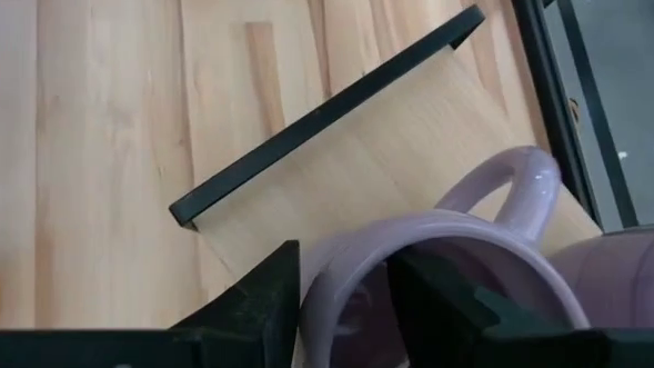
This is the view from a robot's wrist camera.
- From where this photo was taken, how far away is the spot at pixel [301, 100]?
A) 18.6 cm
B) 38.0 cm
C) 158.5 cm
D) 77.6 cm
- B
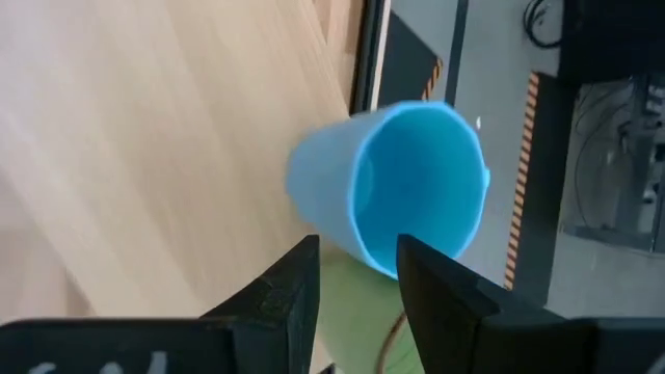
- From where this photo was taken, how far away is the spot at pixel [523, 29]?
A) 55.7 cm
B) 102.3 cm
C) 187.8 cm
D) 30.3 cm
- C
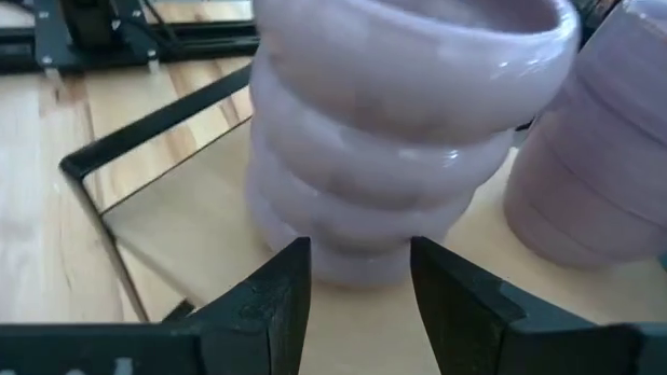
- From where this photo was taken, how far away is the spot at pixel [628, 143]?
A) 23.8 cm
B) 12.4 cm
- B
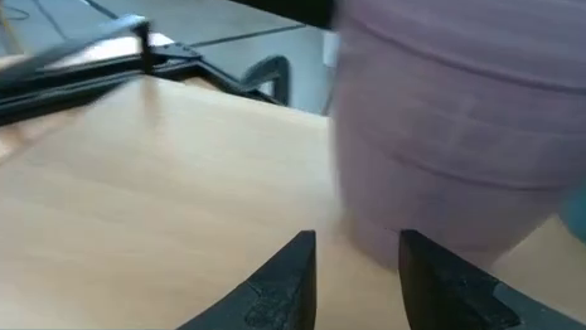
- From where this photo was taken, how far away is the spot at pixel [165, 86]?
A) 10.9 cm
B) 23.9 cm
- B
